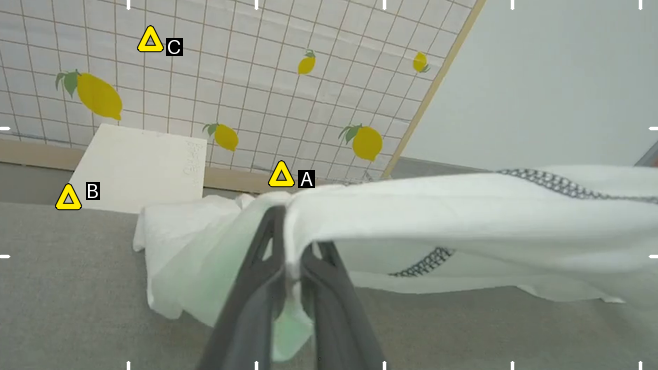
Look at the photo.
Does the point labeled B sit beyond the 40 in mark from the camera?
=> no
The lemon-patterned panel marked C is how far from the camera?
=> around 22.7 in
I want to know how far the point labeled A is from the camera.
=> around 33.2 in
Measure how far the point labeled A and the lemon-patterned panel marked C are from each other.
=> around 16.0 in
